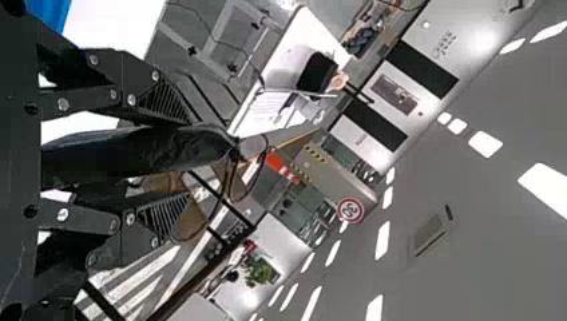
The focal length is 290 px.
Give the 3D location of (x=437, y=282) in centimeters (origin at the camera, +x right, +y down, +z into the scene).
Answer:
(161.9, 130.1, 301.6)

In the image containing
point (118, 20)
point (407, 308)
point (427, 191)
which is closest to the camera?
point (118, 20)

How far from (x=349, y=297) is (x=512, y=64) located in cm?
604.5

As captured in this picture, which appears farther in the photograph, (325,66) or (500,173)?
(500,173)

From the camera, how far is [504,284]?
226.0 cm

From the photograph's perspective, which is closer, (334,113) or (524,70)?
(524,70)

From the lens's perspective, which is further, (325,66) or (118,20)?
(325,66)

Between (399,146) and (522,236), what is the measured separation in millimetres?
7442

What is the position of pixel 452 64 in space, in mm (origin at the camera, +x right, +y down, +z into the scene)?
(5027, -2821, 8551)

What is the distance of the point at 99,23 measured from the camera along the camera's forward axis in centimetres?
38.2

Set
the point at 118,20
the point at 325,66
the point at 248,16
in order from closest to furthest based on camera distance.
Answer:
1. the point at 118,20
2. the point at 325,66
3. the point at 248,16

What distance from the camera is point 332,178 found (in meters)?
8.179

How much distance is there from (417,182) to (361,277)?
2.494 meters

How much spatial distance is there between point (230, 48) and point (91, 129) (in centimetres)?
177.3

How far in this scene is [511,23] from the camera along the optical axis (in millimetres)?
7851

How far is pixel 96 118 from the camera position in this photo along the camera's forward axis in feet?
1.605

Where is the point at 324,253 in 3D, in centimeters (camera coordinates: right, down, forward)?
(122.8, 286.4, 878.6)

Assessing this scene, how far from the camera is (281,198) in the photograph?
1007.1 centimetres

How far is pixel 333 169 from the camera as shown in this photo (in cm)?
812.8

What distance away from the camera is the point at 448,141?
6415mm

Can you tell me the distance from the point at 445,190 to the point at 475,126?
6.034 ft

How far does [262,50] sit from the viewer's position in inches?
98.89

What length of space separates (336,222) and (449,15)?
730.6 centimetres
